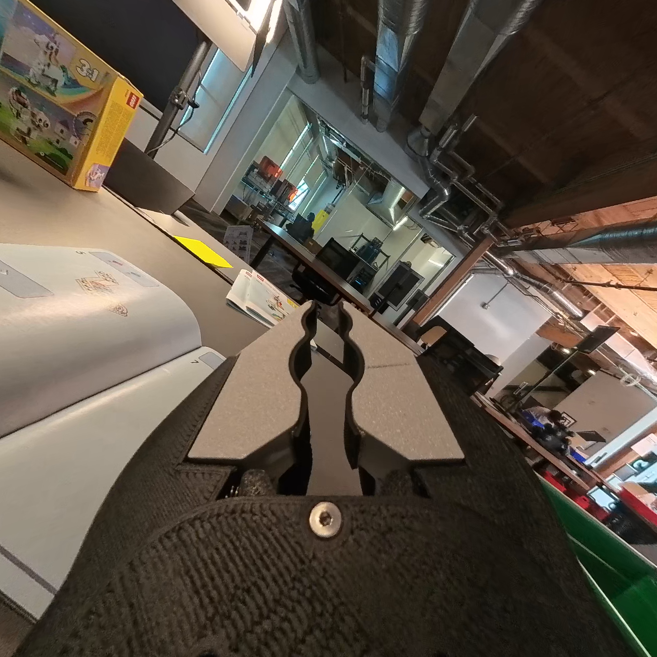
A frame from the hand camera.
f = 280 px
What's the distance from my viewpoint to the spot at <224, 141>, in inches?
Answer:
In this image, the depth of the spot at <224, 141> is roughly 182.4 inches.
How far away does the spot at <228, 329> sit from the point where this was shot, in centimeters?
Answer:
The estimated depth of the spot at <228, 329> from the camera is 31.0 centimeters.
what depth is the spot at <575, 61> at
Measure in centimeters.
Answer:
Seen from the camera, the spot at <575, 61> lies at a depth of 215.2 centimeters.
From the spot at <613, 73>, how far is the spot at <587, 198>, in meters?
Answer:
A straight line from the spot at <613, 73> to the spot at <587, 198> would be 1.061 meters long.
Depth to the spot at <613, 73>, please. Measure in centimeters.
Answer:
The camera is separated from the spot at <613, 73> by 213.5 centimeters.
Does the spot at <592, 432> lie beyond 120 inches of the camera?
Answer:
Yep
